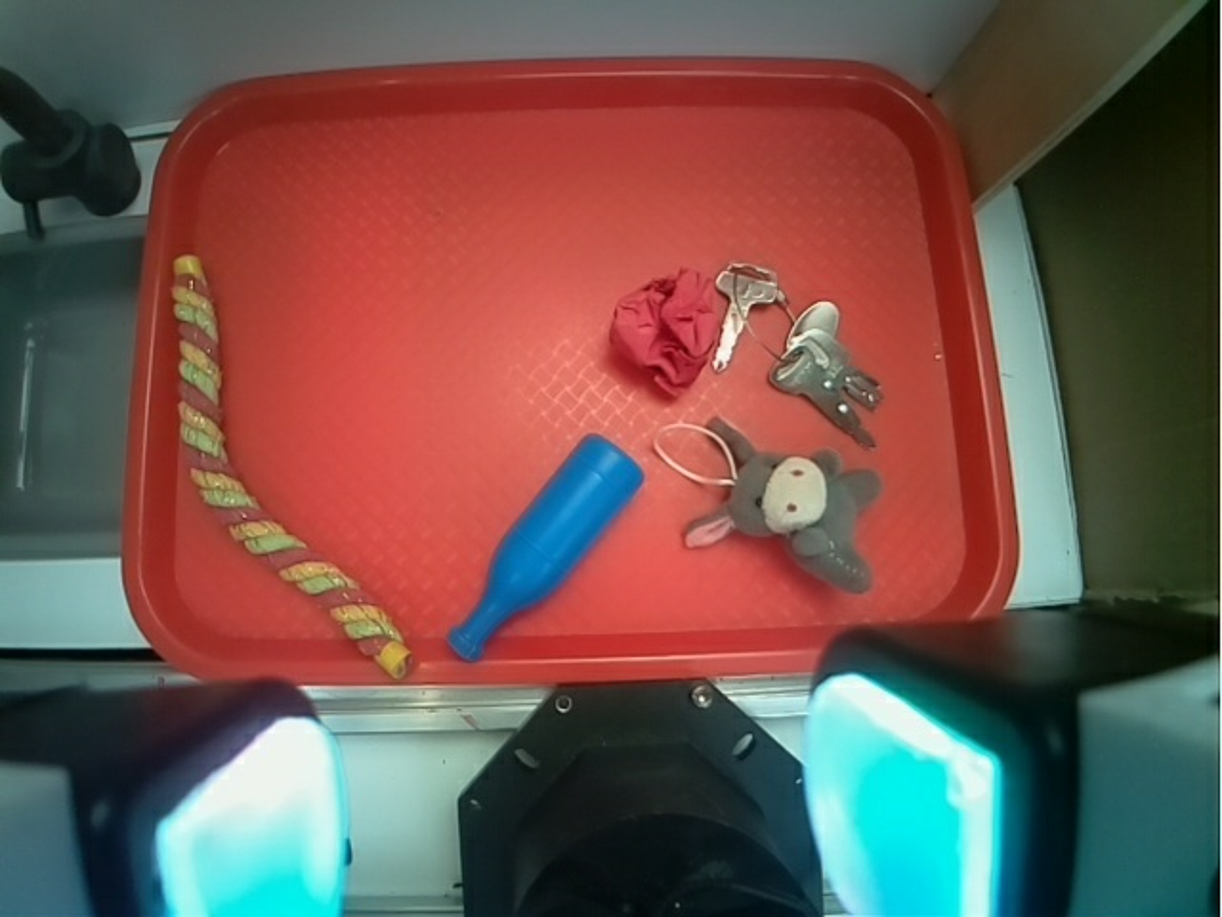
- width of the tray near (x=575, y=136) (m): 0.398
